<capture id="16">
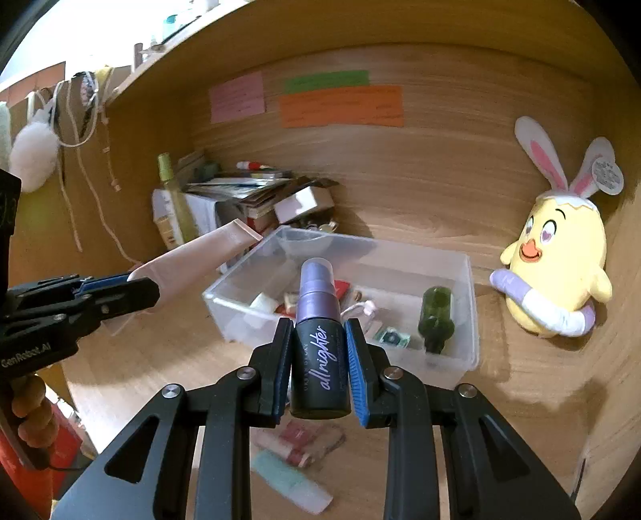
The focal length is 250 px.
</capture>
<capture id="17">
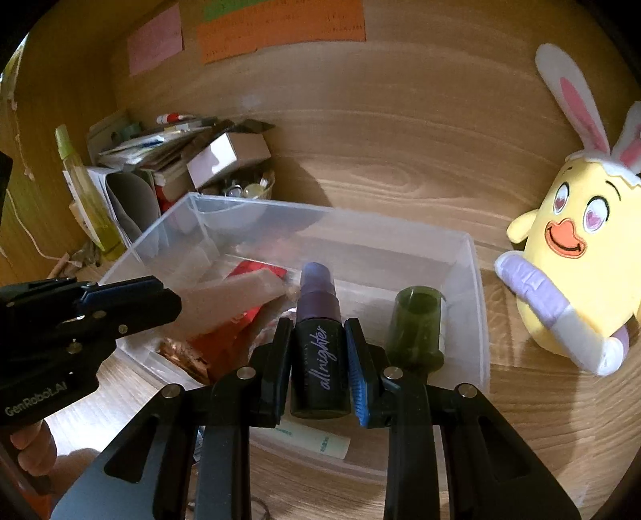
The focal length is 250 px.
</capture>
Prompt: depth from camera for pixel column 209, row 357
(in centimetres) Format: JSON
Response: {"answer_cm": 15.0}

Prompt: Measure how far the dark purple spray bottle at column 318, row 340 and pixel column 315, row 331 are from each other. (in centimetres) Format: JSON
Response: {"answer_cm": 0.5}

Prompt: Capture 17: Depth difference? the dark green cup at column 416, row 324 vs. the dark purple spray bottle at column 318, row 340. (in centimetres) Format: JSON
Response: {"answer_cm": 4.6}

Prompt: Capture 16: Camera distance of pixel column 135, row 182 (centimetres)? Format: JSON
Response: {"answer_cm": 38.4}

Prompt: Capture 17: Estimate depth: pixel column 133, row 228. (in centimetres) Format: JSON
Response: {"answer_cm": 23.2}

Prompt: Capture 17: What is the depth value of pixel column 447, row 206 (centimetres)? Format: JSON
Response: {"answer_cm": 24.3}

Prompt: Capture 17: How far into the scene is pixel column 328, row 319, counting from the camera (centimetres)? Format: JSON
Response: {"answer_cm": 11.1}

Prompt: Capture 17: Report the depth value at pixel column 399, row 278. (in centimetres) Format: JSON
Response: {"answer_cm": 20.2}

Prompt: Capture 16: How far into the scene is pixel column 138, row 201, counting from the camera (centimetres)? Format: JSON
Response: {"answer_cm": 40.4}

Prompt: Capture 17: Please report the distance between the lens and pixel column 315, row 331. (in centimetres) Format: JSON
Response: {"answer_cm": 10.6}

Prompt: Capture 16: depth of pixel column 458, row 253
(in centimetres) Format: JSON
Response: {"answer_cm": 25.9}

